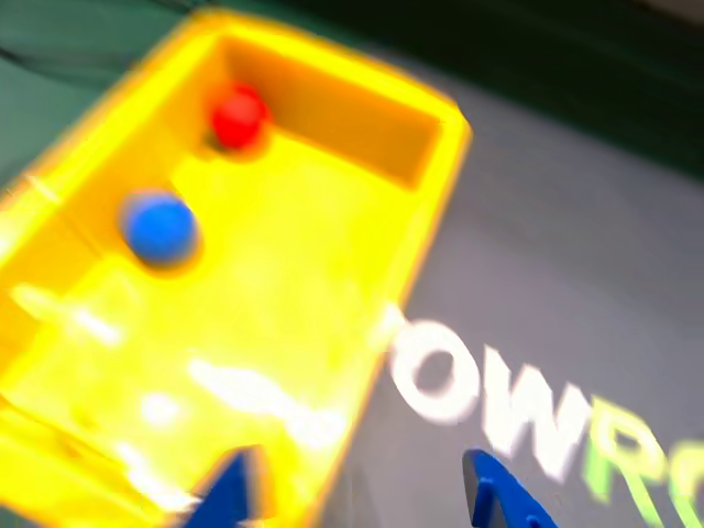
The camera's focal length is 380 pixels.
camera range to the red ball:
8.5 inches
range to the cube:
Can't see any cube
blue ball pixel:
(x=158, y=226)
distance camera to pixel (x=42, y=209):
6.1 inches
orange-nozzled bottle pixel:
No orange-nozzled bottle visible
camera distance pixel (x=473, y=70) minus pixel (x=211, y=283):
4.3 inches
